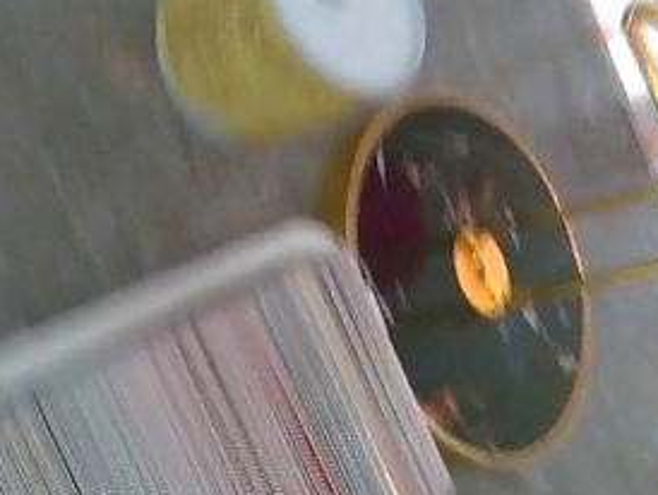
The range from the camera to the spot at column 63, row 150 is 293 millimeters.
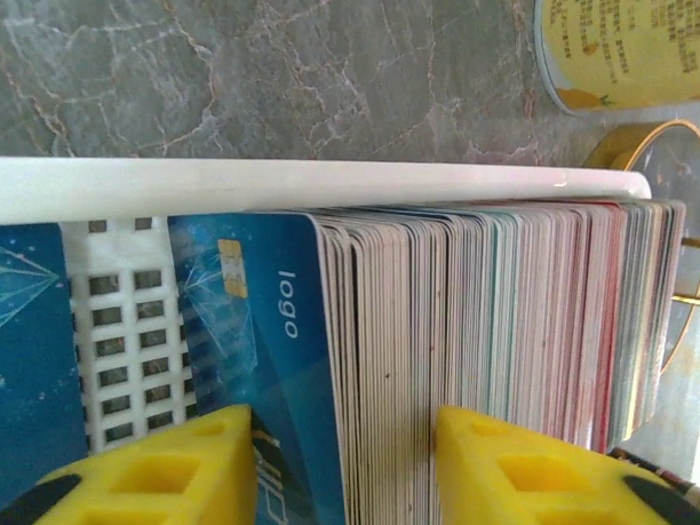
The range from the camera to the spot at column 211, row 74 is 109 millimeters.
